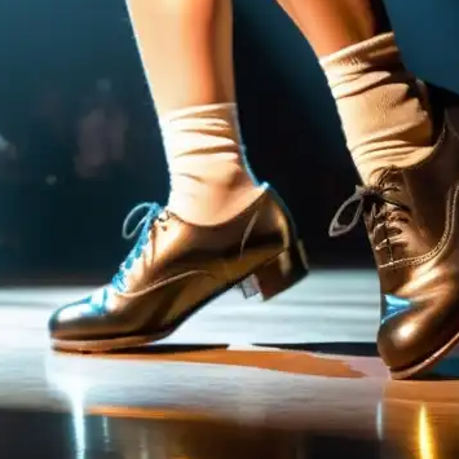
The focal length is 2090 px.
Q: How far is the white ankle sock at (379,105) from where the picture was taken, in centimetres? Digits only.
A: 181.1
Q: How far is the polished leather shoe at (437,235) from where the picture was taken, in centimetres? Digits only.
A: 176.2
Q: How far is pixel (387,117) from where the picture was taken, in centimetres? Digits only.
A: 180.8
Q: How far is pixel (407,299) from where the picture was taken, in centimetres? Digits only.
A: 173.3
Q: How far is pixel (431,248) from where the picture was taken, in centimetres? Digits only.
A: 175.5
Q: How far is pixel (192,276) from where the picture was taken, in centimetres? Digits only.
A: 195.5
